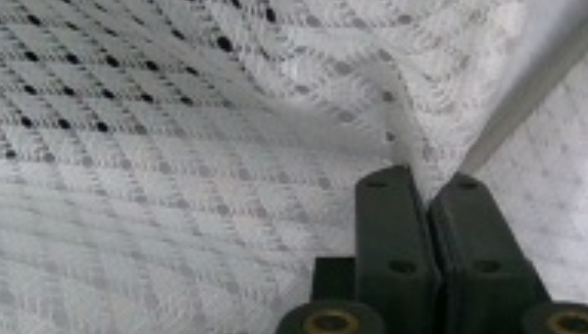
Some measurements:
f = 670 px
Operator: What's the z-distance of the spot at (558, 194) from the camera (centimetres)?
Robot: The scene depth at the spot at (558, 194) is 12.9 cm.
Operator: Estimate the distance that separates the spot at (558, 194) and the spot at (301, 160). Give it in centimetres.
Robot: The actual distance between the spot at (558, 194) and the spot at (301, 160) is close to 5.2 cm.
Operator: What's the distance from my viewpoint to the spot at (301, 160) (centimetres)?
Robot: Measured from the camera, the spot at (301, 160) is 12.5 cm away.
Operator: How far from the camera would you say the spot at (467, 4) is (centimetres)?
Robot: Along the camera's viewing axis, the spot at (467, 4) is 12.6 cm out.
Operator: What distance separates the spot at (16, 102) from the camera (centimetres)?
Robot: The distance from the camera to the spot at (16, 102) is 12.4 cm.
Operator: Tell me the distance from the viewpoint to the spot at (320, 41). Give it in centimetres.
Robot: The scene depth at the spot at (320, 41) is 12.4 cm.
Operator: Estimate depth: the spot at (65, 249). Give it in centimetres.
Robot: By my estimate, the spot at (65, 249) is 11.4 cm from the camera.
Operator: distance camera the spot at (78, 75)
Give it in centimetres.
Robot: The distance between the lens and the spot at (78, 75) is 12.5 cm.
